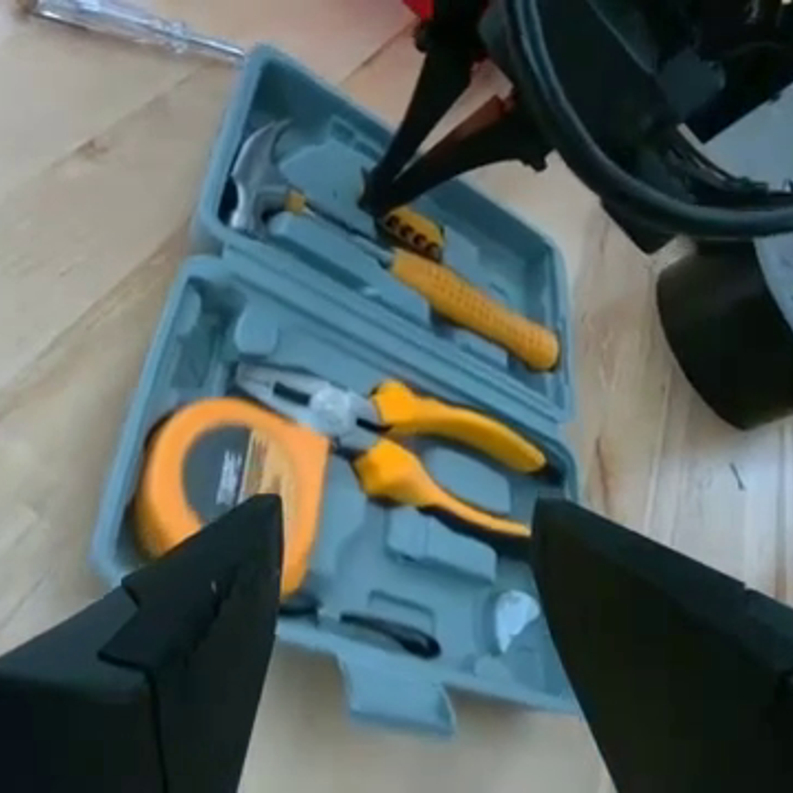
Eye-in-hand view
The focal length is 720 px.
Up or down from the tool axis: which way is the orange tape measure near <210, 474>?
Down.

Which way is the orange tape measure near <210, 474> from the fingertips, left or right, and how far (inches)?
2.2 in to the left.

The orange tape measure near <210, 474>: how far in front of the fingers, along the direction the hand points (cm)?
10.5 cm.

